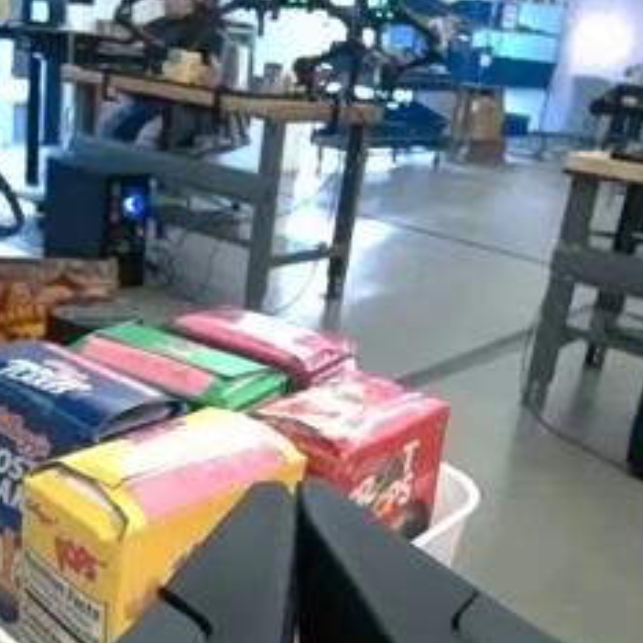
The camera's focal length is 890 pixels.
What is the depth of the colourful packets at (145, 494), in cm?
24.8
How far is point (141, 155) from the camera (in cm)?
271.9
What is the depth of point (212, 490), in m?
0.234
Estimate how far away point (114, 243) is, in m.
2.736
